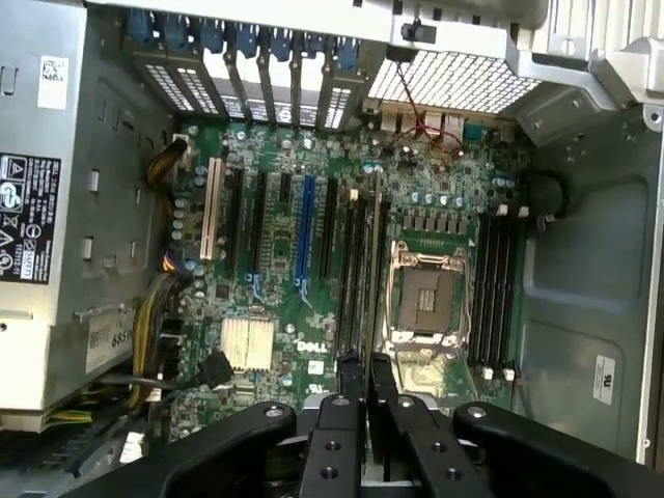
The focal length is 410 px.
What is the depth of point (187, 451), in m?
0.084
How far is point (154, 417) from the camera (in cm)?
30.9
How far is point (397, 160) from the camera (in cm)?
37.1
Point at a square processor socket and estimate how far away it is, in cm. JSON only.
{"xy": [427, 289], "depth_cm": 37.2}
